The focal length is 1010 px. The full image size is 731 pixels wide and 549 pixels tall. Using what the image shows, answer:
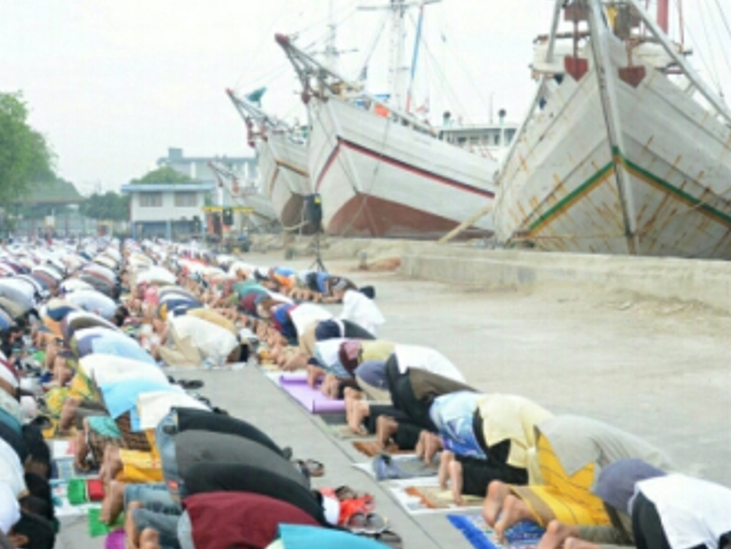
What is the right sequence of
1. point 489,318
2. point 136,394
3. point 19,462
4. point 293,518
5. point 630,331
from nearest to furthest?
point 293,518, point 19,462, point 136,394, point 630,331, point 489,318

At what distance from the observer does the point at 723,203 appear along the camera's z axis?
17400 millimetres

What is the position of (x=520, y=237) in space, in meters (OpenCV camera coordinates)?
(3.33, -0.79, 21.34)

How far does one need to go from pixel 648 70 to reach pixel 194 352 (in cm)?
893

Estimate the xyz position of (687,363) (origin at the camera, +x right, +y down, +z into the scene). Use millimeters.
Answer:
(3013, 836, 9249)

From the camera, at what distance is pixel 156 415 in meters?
5.58

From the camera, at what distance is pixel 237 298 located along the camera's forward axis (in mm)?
14215

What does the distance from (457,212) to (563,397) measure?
87.2 feet

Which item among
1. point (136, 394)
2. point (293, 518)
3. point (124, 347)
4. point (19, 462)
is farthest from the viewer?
point (124, 347)

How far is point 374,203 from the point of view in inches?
1349

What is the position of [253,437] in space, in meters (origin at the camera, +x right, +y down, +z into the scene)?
(-0.54, 0.79, 5.00)

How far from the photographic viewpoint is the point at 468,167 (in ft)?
112

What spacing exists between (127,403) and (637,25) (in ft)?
40.1

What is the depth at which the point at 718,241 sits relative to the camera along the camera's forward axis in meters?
17.9

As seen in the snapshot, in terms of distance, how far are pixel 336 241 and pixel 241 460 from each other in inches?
1139

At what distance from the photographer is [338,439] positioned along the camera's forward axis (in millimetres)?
6910

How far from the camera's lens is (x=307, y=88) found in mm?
33423

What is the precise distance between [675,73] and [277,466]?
15129mm

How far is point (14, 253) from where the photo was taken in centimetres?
2946

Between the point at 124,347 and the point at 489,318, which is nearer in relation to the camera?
the point at 124,347

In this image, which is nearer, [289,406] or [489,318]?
[289,406]

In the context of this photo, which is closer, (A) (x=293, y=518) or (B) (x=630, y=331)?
(A) (x=293, y=518)

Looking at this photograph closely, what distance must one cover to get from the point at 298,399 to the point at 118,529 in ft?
10.7
